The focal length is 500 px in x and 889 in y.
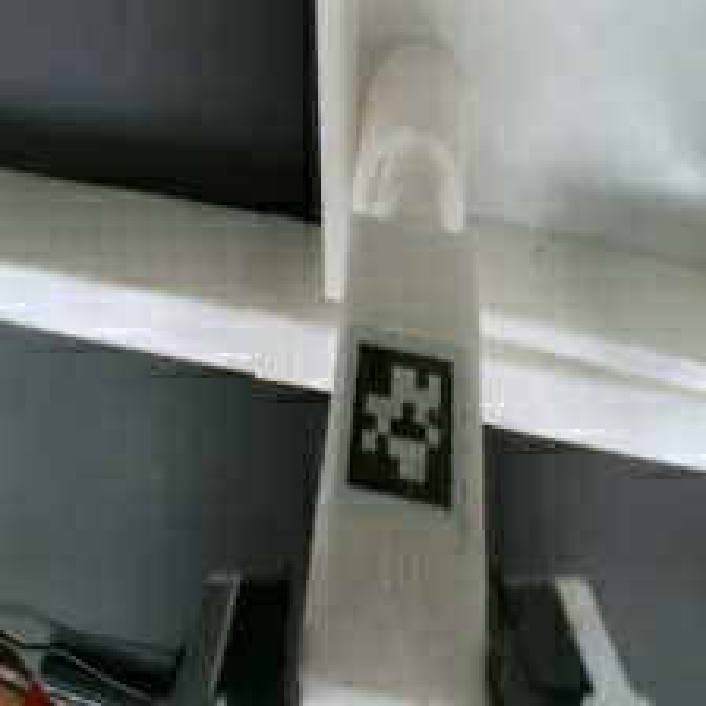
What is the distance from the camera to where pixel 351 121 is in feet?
0.48

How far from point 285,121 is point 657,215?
0.13 metres

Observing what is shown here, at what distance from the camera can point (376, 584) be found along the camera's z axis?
0.07 metres

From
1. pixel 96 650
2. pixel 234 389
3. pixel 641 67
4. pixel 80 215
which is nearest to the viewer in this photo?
pixel 641 67

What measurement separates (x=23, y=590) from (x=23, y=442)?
168 mm

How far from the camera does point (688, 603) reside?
265 mm

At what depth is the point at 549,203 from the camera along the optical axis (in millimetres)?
168

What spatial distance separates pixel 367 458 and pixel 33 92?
17.9cm

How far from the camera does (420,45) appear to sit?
0.15m

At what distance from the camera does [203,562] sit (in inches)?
13.62

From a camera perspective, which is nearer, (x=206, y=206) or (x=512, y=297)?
(x=512, y=297)

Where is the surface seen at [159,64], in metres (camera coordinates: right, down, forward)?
(-0.070, -0.056, 0.175)

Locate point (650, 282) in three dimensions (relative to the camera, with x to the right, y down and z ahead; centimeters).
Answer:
(9.6, -1.2, 16.5)

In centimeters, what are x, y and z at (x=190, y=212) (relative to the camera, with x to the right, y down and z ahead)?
(-6.6, -3.0, 19.7)

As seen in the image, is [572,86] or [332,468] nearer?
[332,468]

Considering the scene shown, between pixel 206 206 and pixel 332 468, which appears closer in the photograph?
pixel 332 468

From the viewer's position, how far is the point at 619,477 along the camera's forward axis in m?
0.23

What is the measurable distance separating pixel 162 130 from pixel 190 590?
9.53 inches

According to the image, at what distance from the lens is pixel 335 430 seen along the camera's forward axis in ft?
0.27

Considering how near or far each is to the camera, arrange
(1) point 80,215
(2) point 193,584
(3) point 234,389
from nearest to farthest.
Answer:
(1) point 80,215
(3) point 234,389
(2) point 193,584

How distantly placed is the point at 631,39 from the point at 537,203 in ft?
0.13

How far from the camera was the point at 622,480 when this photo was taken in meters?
0.23

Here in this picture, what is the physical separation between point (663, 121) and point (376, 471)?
4.82 inches
